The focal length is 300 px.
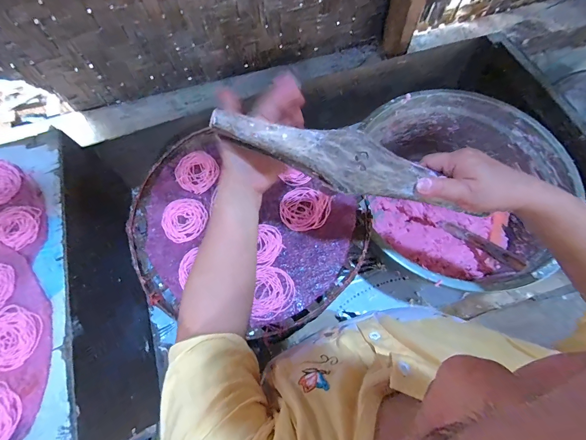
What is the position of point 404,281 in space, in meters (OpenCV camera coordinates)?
(0.240, 0.132, 0.638)

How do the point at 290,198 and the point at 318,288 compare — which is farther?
the point at 290,198

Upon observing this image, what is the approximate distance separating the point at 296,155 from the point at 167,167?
0.317 m

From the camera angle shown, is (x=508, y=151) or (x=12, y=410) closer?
(x=12, y=410)

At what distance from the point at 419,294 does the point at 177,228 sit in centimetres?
50.0

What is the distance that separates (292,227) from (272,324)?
15.1cm

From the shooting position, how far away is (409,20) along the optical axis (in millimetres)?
625

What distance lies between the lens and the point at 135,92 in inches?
28.59

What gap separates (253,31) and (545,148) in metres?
0.646

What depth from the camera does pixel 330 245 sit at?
1.509ft

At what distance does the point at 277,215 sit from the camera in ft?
1.599

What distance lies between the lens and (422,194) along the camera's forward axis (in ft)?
1.031

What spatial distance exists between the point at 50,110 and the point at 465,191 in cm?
91.8

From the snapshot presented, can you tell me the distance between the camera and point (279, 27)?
0.671 meters

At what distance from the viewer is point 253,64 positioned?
2.426 feet

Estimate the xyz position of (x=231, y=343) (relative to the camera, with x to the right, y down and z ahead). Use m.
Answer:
(-0.063, 0.126, 0.302)

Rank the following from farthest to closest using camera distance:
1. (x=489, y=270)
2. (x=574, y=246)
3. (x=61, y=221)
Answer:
1. (x=489, y=270)
2. (x=61, y=221)
3. (x=574, y=246)

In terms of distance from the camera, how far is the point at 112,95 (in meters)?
0.718

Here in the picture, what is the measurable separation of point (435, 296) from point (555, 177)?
0.319 metres

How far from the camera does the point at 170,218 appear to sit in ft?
1.608

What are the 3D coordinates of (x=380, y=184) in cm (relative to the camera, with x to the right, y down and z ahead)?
(9.4, -3.8, 31.6)

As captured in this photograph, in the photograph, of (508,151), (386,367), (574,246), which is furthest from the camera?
(508,151)

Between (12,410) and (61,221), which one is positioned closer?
(12,410)
